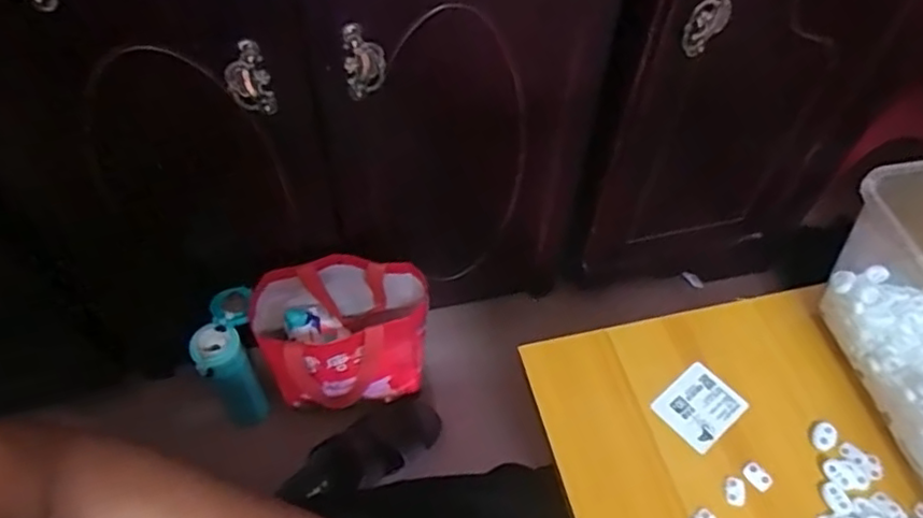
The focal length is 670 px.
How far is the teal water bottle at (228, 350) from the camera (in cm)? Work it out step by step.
Endpoints: (220, 291), (241, 425)
Real size ≈ 19.2 cm
Size in the image = sqrt((241 - 220)^2 + (425 - 291)^2) = 136 px
Distance from the camera = focal length * real size / size in the image = 670 * 19.2 / 136 = 94.6 cm
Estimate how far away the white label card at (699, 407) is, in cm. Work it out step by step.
Endpoints: (674, 380), (726, 431)
Real size ≈ 5.5 cm
Size in the image = sqrt((726 - 674)^2 + (431 - 380)^2) = 73 px
Distance from the camera = focal length * real size / size in the image = 670 * 5.5 / 73 = 50.5 cm
